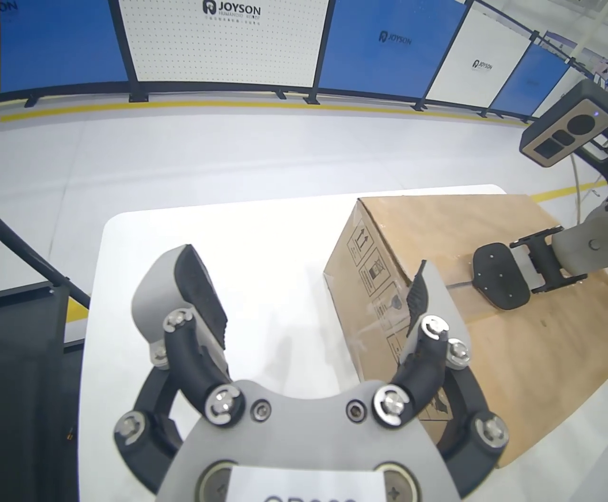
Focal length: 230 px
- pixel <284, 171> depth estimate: 60.1 in
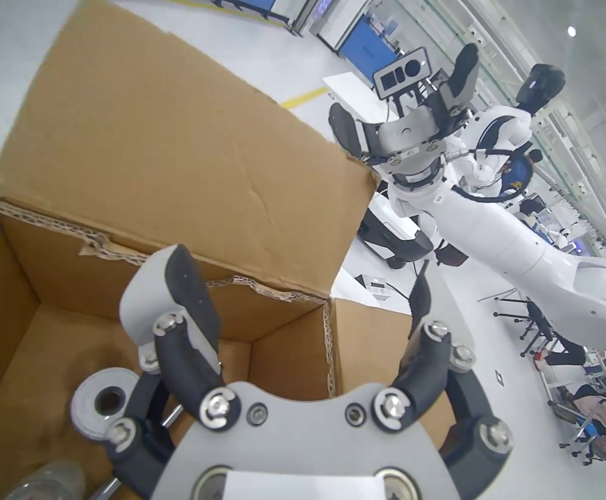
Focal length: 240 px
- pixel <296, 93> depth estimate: 108.4 in
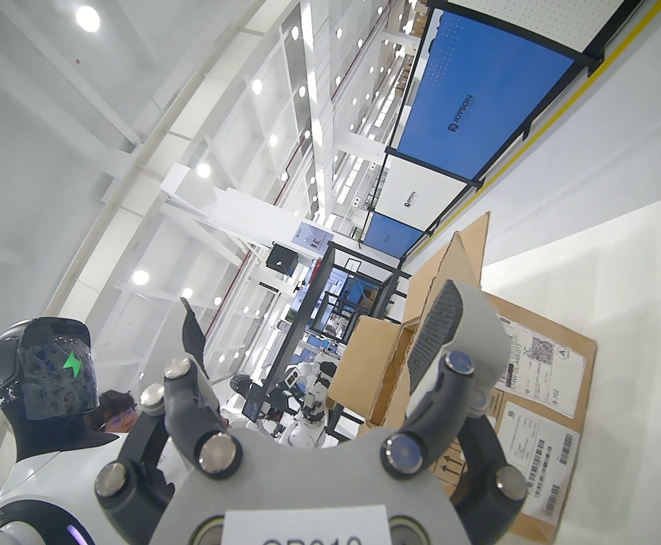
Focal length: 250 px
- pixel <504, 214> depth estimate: 81.0 in
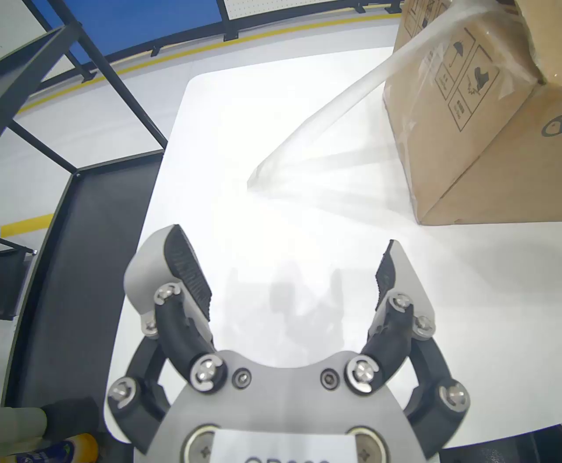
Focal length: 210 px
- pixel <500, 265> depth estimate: 8.1 in
